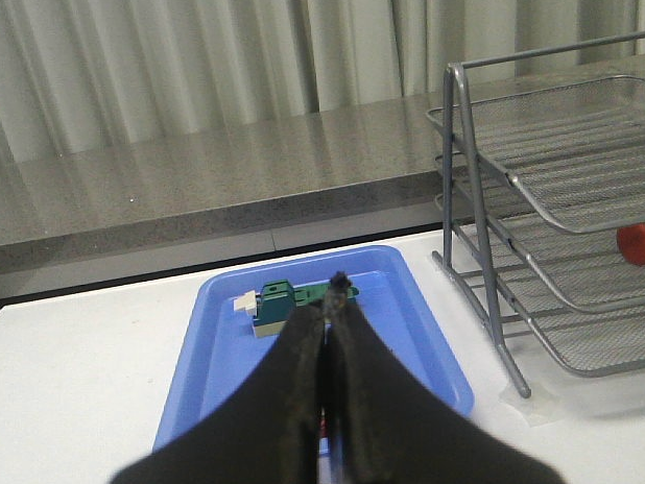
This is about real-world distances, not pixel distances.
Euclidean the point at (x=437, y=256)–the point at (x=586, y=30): 912 millimetres.
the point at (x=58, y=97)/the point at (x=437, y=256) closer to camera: The point at (x=437, y=256).
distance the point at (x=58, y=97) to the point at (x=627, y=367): 1161 millimetres.
